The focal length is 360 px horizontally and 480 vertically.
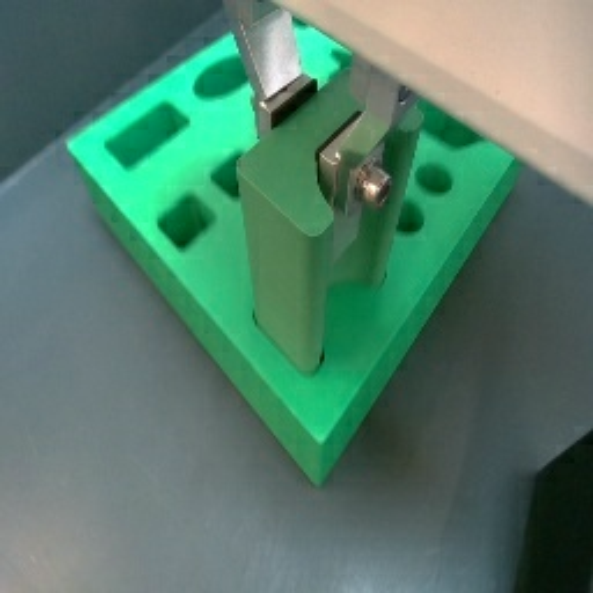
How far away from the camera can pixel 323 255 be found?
11.4 cm

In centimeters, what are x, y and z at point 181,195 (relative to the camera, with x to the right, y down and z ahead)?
(-6.4, -4.5, 21.4)

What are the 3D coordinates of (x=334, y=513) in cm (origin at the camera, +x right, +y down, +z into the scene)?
(2.2, 8.0, 17.7)

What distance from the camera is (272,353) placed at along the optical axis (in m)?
0.164

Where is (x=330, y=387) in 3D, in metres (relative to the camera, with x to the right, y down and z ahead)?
(0.017, 0.030, 0.155)

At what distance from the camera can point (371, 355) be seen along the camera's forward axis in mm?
162

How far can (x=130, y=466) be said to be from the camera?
0.626 ft

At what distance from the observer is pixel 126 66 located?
360 mm

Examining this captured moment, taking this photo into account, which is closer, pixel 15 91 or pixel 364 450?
pixel 364 450

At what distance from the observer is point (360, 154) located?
0.111 m

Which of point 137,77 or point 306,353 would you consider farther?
point 137,77

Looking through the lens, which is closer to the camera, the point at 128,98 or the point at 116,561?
the point at 116,561

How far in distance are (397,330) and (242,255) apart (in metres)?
0.083

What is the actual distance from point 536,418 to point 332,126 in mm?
169

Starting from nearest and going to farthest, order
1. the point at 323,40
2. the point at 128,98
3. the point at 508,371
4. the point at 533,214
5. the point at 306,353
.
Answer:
the point at 306,353 < the point at 508,371 < the point at 533,214 < the point at 323,40 < the point at 128,98

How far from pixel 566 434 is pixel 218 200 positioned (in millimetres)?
214

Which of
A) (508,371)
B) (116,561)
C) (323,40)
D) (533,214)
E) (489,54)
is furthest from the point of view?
(323,40)

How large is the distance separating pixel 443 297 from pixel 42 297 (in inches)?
10.58

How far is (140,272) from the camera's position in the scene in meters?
0.252

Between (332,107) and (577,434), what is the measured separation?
0.185 meters

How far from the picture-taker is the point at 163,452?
0.194 meters

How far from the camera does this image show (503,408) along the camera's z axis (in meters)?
0.199

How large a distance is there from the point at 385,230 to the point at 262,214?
6.2 centimetres
